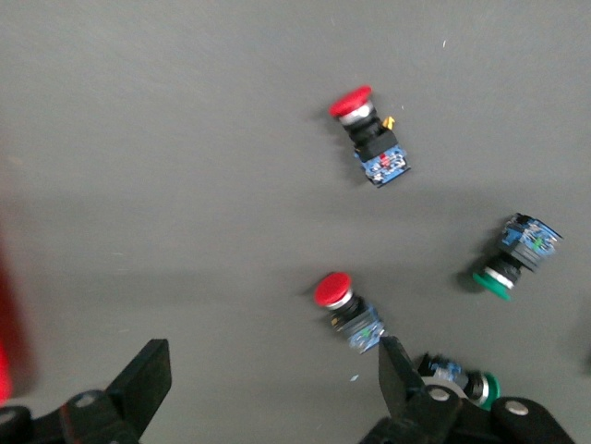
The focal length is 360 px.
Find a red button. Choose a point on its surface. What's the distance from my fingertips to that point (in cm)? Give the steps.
Where the fingertips would meet: pixel (275, 361), depth ≈ 16.4 cm
Red button: pixel (335, 286), depth ≈ 32.7 cm
Forward = object depth - fingertip depth = 32.7 - 16.4 = 16.3 cm
Right of the fingertips ≈ 4.4 cm
Down from the fingertips ≈ -0.7 cm
Total distance = sqrt(forward^2 + right^2 + down^2) = sqrt(16.3^2 + 4.4^2 + (-0.7)^2) = 16.9 cm
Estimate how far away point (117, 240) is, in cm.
34.0
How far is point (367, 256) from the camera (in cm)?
35.0
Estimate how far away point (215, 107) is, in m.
0.305
